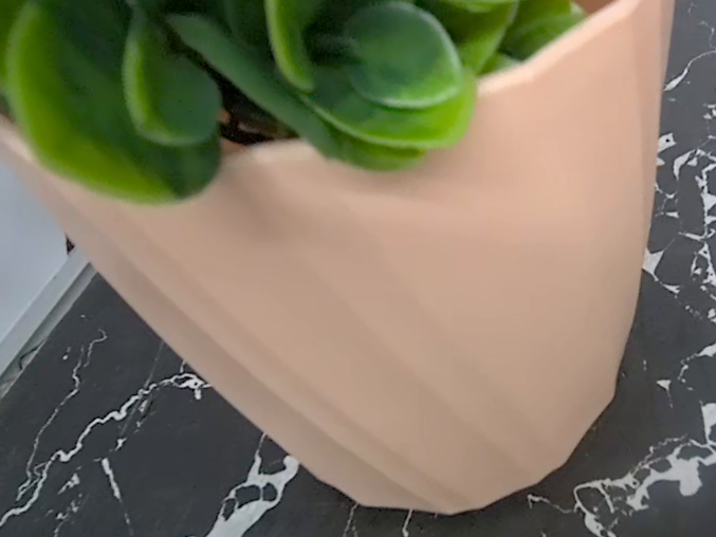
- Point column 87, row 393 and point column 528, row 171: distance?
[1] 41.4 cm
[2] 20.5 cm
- 2
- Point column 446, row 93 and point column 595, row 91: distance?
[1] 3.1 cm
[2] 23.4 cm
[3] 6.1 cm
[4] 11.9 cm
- 1
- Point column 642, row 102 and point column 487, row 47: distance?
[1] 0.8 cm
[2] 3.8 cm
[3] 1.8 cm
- 2
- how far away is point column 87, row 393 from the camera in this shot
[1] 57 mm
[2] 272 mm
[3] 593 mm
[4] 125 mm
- 2
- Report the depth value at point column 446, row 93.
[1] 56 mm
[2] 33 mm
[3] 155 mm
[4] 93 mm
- 4
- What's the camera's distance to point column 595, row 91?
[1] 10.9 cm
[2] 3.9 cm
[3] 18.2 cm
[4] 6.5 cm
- 1
